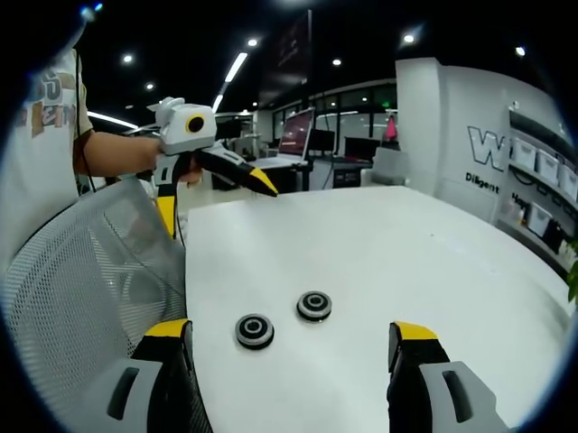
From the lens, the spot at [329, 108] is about 151.3 in away.
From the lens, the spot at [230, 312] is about 8.7 in away.
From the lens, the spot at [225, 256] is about 13.1 in away.
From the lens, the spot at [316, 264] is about 12.7 in away.
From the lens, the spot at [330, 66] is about 95.1 in away.
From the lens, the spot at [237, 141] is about 137.4 in away.
